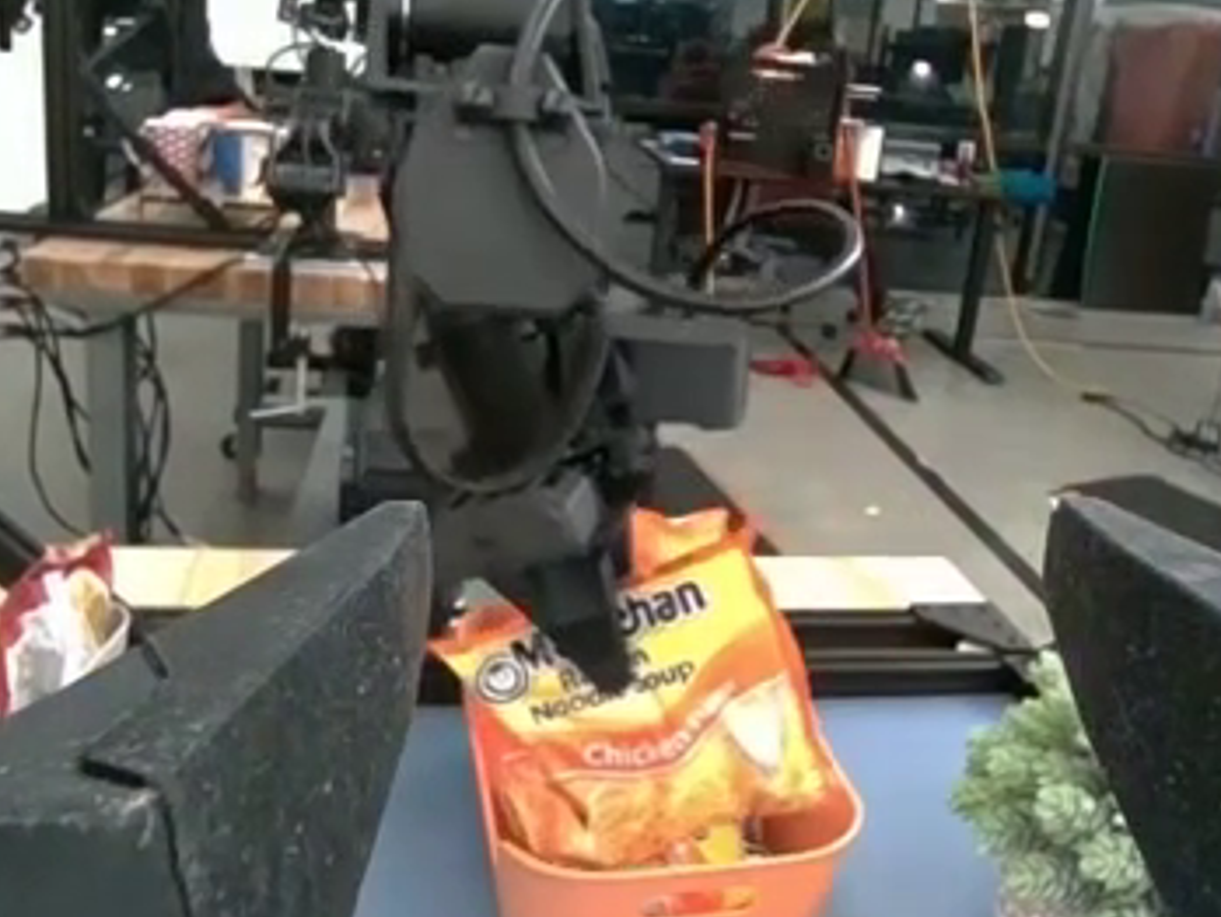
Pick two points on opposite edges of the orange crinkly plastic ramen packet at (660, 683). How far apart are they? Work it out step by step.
Physical size ≈ 12.7 cm
Opposite edges: (477, 756), (790, 633)
Apparent size = sqrt((790 - 477)^2 + (756 - 633)^2) = 336 px
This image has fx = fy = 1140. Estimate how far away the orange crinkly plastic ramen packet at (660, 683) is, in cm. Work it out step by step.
Depth = focal length * physical size / apparent size = 1140 * 12.7 / 336 = 43.1 cm
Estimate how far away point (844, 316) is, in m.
4.691
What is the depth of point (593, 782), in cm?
42.1
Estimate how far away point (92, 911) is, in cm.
5.4
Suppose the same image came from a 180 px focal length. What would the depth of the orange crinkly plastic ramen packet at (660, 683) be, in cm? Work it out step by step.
Depth = focal length * physical size / apparent size = 180 * 12.7 / 336 = 6.8 cm
